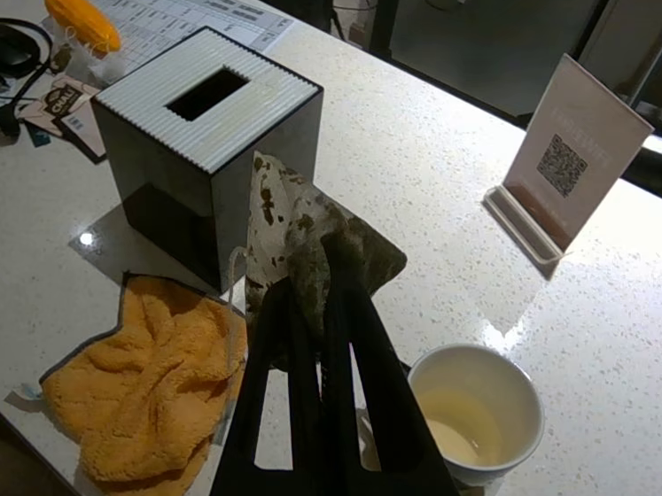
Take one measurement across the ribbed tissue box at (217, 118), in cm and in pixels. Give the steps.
Physical span ≈ 20.2 cm
Opposite edges: (133, 227), (265, 58)
Span in pixels = sqrt((265 - 133)^2 + (227 - 58)^2) = 214 px
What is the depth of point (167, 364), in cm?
47.5
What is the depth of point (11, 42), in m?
0.73
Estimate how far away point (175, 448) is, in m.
0.42
